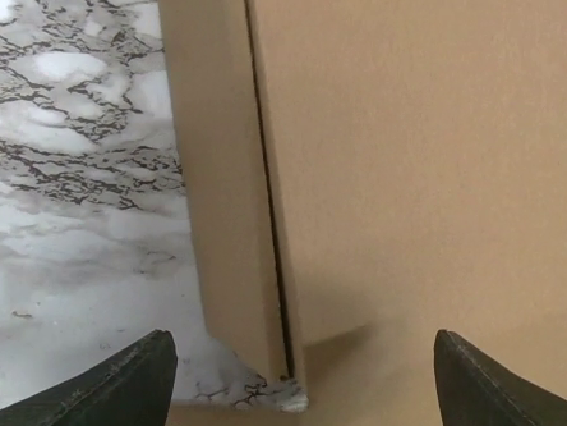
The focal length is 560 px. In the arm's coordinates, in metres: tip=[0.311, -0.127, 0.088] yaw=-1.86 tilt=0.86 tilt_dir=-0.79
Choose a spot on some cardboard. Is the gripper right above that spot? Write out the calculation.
Cardboard: at (457, 119)
Going straight down, the gripper lands at: (302, 342)
Error right in the image ≈ 0.044 m
Error up in the image ≈ 0.060 m
Image right, in the arm's axes = (cos(yaw), sin(yaw)) = (cos(-1.86), sin(-1.86)) = (-0.285, -0.958)
Image up, in the arm's axes = (-sin(yaw), cos(yaw)) = (0.958, -0.285)
Move = error right × image right + error up × image up = 0.044 × (-0.285, -0.958) + 0.060 × (0.958, -0.285) = (0.045, -0.059) m
New position = tip + move = (0.311, -0.127) + (0.045, -0.059) = (0.356, -0.186) m
Distance to move = √(0.045² + (-0.059)²) = 0.074 m
Lined up (within 0.02 m)? 0.074 ≥ 0.02, so no
